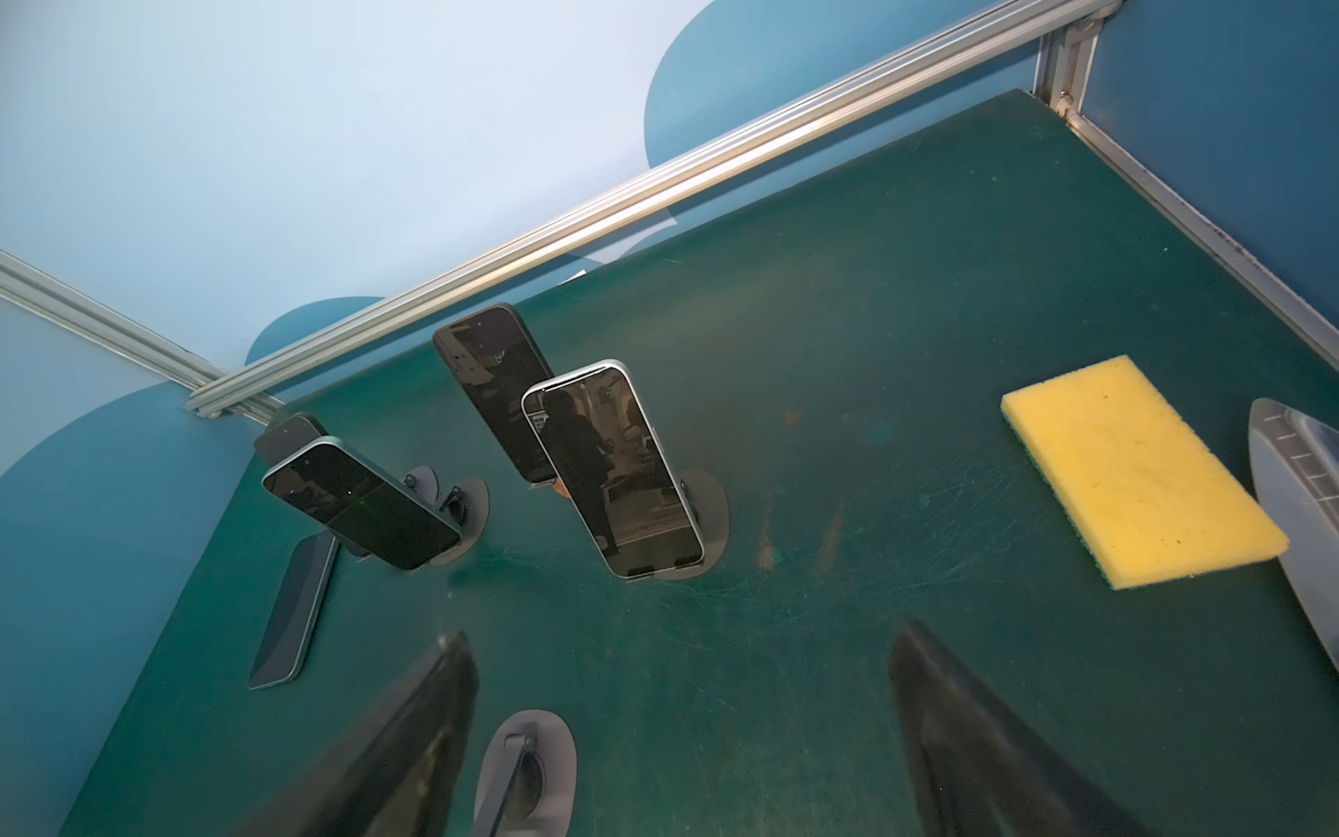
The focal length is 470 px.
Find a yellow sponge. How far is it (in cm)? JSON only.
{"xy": [1164, 515], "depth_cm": 24.5}
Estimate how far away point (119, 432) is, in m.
0.640
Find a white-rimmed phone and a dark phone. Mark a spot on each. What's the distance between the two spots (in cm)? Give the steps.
White-rimmed phone: pixel (583, 411), depth ≈ 28.0 cm
Dark phone: pixel (485, 347), depth ≈ 34.5 cm
Difference across the image ≈ 9.3 cm
Depth difference = 34.5 − 28.0 = 6.5 cm
Total distance = √(difference across the image² + depth difference²) = √(9.3² + 6.5²) = 11.3 cm
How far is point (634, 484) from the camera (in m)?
0.299
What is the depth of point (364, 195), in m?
0.549
